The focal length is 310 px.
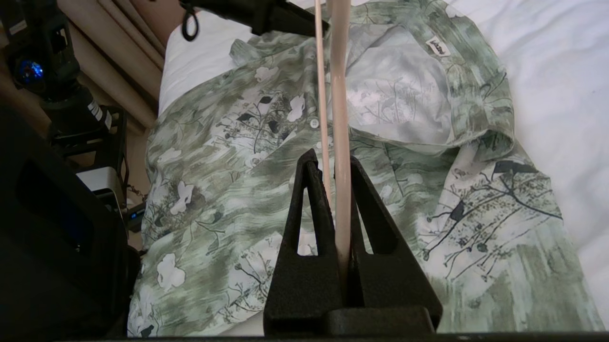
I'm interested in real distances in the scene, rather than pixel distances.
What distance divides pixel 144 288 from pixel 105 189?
24.2cm

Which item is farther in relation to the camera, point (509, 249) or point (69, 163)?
point (69, 163)

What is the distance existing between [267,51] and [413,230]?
1.409 feet

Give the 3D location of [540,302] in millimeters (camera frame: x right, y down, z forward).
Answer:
(160, 89, 205)

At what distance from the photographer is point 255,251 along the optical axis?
1.014ft

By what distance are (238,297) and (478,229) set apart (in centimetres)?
22.2

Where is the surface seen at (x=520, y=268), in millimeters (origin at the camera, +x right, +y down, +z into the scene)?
(156, 70, 218)

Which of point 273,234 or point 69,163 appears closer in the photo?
point 273,234

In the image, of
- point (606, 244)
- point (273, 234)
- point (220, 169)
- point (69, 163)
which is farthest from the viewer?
point (69, 163)

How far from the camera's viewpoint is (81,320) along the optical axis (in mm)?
379

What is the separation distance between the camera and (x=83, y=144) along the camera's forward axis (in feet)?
2.008

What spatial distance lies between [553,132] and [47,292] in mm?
547

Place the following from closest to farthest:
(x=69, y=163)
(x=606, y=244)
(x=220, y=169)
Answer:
(x=606, y=244) < (x=220, y=169) < (x=69, y=163)

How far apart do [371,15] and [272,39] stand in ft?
0.671

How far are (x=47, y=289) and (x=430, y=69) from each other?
0.508 m

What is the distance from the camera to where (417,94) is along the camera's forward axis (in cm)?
36.4

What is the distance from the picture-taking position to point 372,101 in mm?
392

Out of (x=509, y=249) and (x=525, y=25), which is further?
(x=525, y=25)

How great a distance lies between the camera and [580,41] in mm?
323

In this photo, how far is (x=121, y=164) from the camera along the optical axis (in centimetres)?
58.9

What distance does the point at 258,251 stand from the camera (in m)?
0.309

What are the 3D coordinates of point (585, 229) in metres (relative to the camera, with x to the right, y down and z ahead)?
(0.211, 0.043, 0.226)

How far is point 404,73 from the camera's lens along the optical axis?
39.0cm
